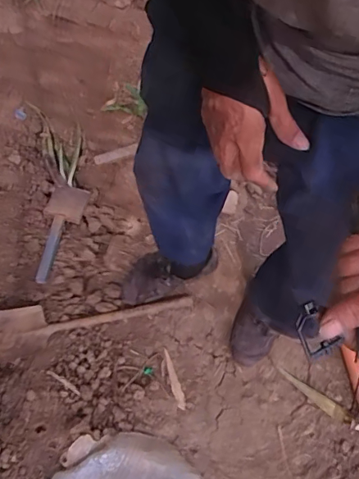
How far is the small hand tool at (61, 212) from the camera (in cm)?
122.2
